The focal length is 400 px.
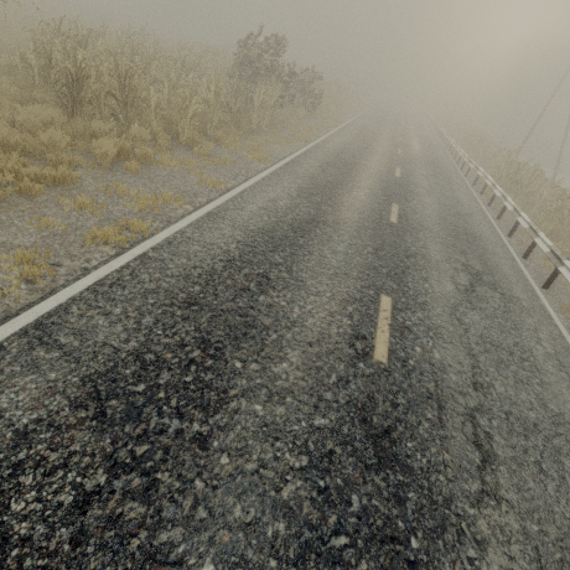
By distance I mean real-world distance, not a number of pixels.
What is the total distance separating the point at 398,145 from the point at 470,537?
2243 cm

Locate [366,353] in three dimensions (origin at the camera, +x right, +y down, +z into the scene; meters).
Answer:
(1.02, 0.86, 4.92)

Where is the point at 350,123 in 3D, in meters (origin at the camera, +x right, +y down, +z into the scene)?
(4.27, -10.54, 25.91)

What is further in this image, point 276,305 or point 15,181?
point 15,181

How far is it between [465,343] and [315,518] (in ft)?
12.8

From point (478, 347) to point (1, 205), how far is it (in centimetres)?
743

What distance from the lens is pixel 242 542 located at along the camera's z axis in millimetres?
2701

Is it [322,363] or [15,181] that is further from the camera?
[15,181]

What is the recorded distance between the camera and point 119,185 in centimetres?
779

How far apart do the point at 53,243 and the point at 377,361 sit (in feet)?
15.2

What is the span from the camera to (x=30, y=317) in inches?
160

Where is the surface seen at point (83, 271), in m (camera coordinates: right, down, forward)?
(-2.57, -0.17, 5.12)

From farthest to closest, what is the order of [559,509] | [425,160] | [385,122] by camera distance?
1. [385,122]
2. [425,160]
3. [559,509]

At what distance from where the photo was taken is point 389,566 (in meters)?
2.82

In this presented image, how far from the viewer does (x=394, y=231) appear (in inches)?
367

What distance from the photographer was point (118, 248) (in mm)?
5818

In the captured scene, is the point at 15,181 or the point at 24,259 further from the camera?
the point at 15,181

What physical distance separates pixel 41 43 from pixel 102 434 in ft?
41.4

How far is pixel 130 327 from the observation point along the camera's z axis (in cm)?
425

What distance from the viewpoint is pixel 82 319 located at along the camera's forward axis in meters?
4.20

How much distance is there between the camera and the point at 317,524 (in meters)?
2.94

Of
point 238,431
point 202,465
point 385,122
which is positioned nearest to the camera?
point 202,465
